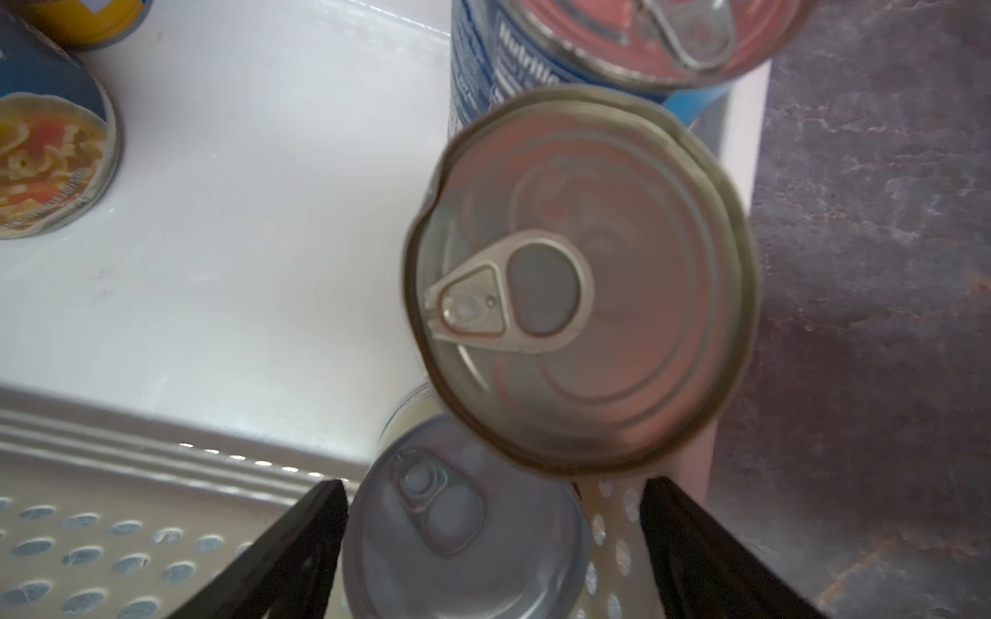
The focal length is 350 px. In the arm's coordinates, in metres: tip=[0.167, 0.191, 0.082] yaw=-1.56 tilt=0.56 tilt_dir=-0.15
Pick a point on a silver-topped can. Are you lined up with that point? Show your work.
Silver-topped can: at (579, 259)
Spot straight below the gripper: (487, 483)
Gap right in the image ≈ 0.014 m
Gap up in the image ≈ 0.057 m
Image right, in the arm's axes = (cos(yaw), sin(yaw)) = (cos(-1.56), sin(-1.56)) = (0.011, -1.000)
Image up, in the arm's axes = (-sin(yaw), cos(yaw)) = (1.000, 0.011)
Move = gap right × image right + gap up × image up = 0.014 × (0.011, -1.000) + 0.057 × (1.000, 0.011) = (0.057, -0.013) m
Target = tip + move = (0.167, 0.191) + (0.057, -0.013) = (0.224, 0.178) m
Length of the move = √(0.057² + (-0.013)²) = 0.058 m
Lined up (within 0.02 m)? 0.058 ≥ 0.02, so no
